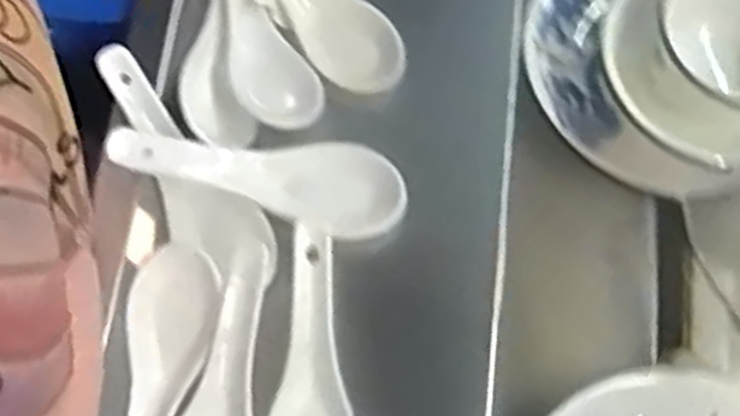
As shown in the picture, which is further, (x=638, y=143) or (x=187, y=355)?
(x=638, y=143)

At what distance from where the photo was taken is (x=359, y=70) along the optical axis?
1.447 ft

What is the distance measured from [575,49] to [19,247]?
30.6cm

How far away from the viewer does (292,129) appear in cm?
41.8

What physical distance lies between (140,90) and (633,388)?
0.257 meters

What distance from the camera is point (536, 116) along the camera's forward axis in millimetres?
450

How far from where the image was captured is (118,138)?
398mm

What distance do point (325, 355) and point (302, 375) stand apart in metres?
0.013

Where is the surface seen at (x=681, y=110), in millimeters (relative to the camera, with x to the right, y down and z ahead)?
(153, -48, 442)

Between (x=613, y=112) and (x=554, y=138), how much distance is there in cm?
4.2

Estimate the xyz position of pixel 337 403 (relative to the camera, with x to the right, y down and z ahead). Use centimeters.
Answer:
(-1.3, 8.1, 38.8)

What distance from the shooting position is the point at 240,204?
1.350 ft

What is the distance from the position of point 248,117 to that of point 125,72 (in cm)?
5.8

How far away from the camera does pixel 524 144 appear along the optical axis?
0.447m

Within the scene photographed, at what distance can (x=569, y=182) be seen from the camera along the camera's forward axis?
444 millimetres

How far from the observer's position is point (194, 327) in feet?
1.302

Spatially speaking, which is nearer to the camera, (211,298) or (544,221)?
(211,298)

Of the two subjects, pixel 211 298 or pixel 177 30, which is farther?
pixel 177 30

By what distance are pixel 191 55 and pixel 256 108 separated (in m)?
0.045

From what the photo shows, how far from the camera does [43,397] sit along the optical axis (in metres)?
0.269

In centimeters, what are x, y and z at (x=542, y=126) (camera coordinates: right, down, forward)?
(8.5, -4.0, 44.9)
